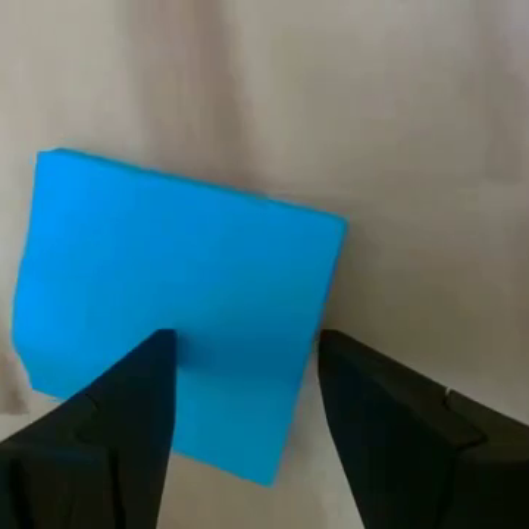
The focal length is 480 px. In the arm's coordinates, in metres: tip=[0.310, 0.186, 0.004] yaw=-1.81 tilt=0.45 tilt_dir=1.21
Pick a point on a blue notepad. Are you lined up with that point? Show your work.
Blue notepad: at (166, 318)
Spot straight below the gripper: (244, 347)
Error right in the picture: about -0.019 m
Error up in the picture: about 0.006 m
Picture right, in the arm's axes = (cos(yaw), sin(yaw)) = (cos(-1.81), sin(-1.81)) = (-0.237, -0.972)
Picture up, in the arm's axes = (-sin(yaw), cos(yaw)) = (0.972, -0.237)
Move = error right * picture right + error up * picture up = -0.019 * (-0.237, -0.972) + 0.006 * (0.972, -0.237) = (0.010, 0.017) m
Target = tip + move = (0.310, 0.186) + (0.010, 0.017) = (0.320, 0.203) m
Distance to move = sqrt(0.010^2 + 0.017^2) = 0.01972 m
Lined up (within 0.02 m)? 0.01972 < 0.02, so yes
